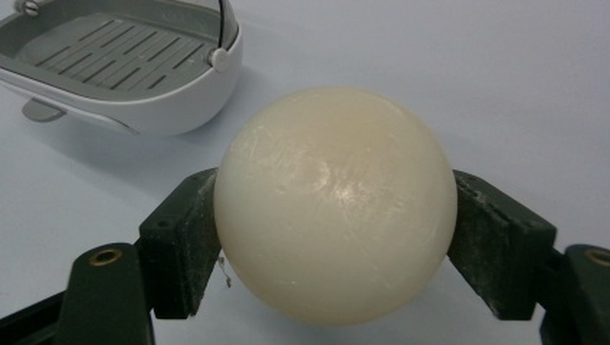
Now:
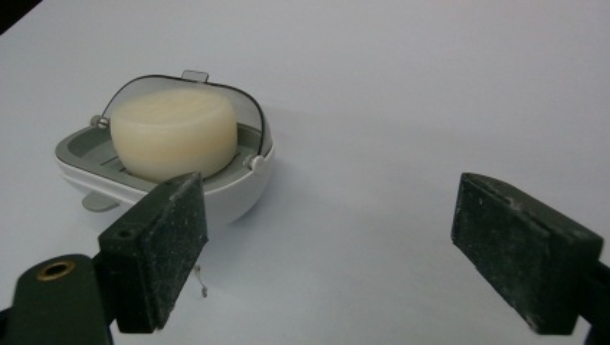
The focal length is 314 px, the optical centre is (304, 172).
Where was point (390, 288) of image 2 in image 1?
hidden
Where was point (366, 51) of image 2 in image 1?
out of view
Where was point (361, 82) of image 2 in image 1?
out of view
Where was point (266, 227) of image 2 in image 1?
[232, 144]
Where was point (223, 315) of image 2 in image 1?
hidden
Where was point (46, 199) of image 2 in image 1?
out of view
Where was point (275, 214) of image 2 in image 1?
[243, 131]
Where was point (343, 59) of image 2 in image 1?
out of view
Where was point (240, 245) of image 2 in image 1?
[202, 161]
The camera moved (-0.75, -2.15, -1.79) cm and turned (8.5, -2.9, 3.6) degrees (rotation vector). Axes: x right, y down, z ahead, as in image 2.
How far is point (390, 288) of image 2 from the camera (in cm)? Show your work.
Match in image 1: hidden, so can't triangulate
Depth by eye: about 16.1 cm
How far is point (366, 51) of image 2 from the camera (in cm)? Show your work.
Match in image 1: out of view, so can't triangulate
Depth by eye: about 26.3 cm
